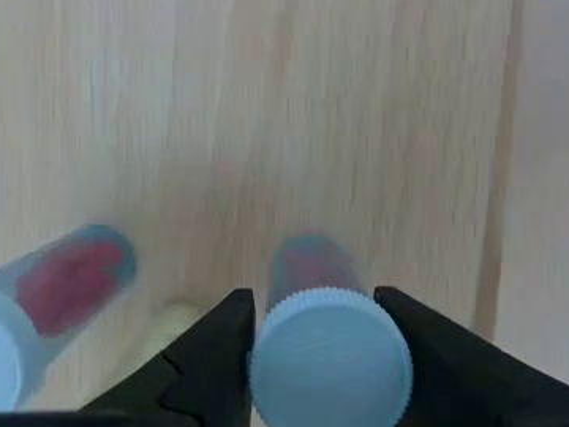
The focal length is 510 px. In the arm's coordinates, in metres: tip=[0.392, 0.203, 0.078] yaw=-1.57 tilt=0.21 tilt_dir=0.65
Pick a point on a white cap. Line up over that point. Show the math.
White cap: pixel (277, 385)
Where the gripper would land: (313, 312)
Error right in the picture ≈ -0.004 m
Error up in the picture ≈ 0.001 m
Picture right, in the arm's axes = (cos(yaw), sin(yaw)) = (cos(-1.57), sin(-1.57)) = (0.001, -1.000)
Picture up, in the arm's axes = (-sin(yaw), cos(yaw)) = (1.000, 0.001)
Move = error right × picture right + error up × picture up = -0.004 × (0.001, -1.000) + 0.001 × (1.000, 0.001) = (0.001, 0.004) m
Goal = tip + move = (0.392, 0.203) + (0.001, 0.004) = (0.393, 0.207) m
Length of the move = √(0.001² + 0.004²) = 0.004 m
Lined up already (within 0.02 m)? 0.004 < 0.02, so yes
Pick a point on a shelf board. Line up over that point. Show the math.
Shelf board: pixel (388, 92)
Where the gripper would land: (313, 312)
Error right in the picture ≈ 0.017 m
Error up in the picture ≈ 0.048 m
Picture right, in the arm's axes = (cos(yaw), sin(yaw)) = (cos(-1.57), sin(-1.57)) = (0.001, -1.000)
Picture up, in the arm's axes = (-sin(yaw), cos(yaw)) = (1.000, 0.001)
Move = error right × picture right + error up × picture up = 0.017 × (0.001, -1.000) + 0.048 × (1.000, 0.001) = (0.048, -0.017) m
Goal = tip + move = (0.392, 0.203) + (0.048, -0.017) = (0.440, 0.186) m
Length of the move = √(0.048² + (-0.017)²) = 0.051 m
Lined up already (within 0.02 m)? 0.051 ≥ 0.02, so no
